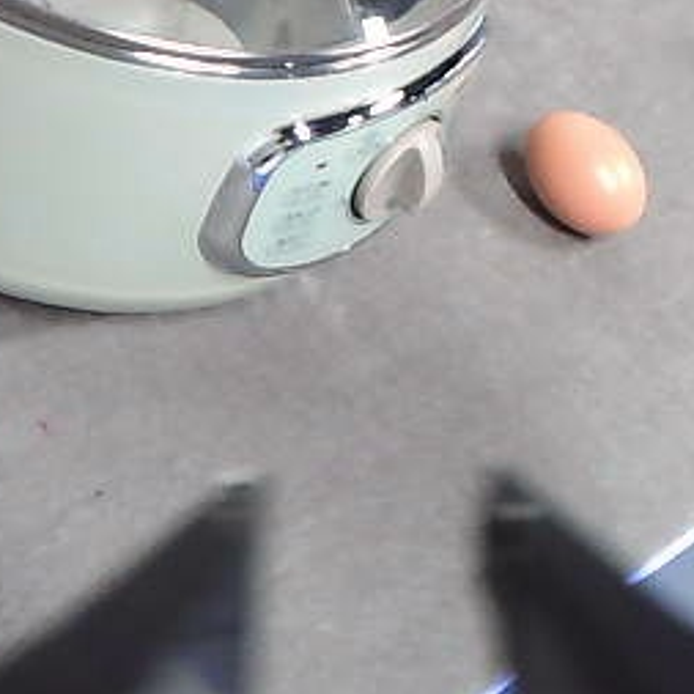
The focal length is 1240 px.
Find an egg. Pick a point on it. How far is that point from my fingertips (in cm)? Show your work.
Where the fingertips would meet: at (372, 513), depth ≈ 13.3 cm
Egg: at (582, 165), depth ≈ 51.3 cm
Ahead = object depth − fingertip depth = 51.3 − 13.3 = 38.0 cm
Right of the fingertips ≈ 8.6 cm
Down from the fingertips ≈ -6.7 cm
Straight-line distance = √(ahead² + right² + down²) = √(38.0² + 8.6² + (-6.7)²) = 39.5 cm
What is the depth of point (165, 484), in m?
0.398
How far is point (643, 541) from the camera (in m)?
0.450
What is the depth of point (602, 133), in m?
0.525
